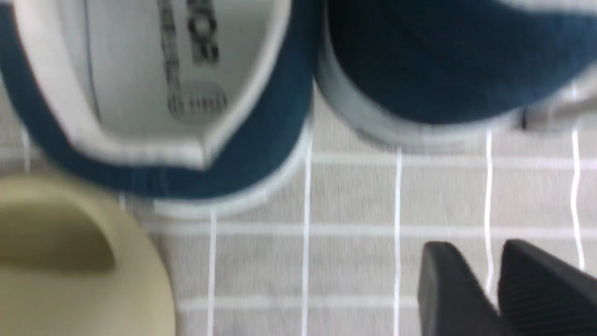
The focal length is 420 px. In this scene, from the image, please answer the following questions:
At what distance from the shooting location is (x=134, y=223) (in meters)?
0.195

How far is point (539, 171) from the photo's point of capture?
203mm

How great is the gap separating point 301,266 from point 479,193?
9.1 cm

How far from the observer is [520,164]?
0.668ft

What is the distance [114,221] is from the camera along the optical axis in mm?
192

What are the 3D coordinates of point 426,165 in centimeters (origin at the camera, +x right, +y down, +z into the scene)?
(6.1, -0.3, 20.2)

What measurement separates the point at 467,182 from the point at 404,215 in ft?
0.113

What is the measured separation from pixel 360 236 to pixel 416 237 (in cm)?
2.7

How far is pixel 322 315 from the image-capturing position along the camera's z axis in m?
0.198

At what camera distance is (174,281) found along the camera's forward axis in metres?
0.196

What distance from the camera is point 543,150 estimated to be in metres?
0.204

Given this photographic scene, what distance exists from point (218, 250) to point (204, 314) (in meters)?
0.030

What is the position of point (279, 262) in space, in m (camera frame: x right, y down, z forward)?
(-0.009, 0.042, 0.198)

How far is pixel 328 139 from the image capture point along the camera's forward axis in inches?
7.91

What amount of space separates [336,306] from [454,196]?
7.7 cm

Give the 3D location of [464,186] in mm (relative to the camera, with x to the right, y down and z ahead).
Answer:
(79, 7, 202)

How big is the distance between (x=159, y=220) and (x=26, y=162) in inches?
2.60

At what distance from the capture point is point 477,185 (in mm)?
203
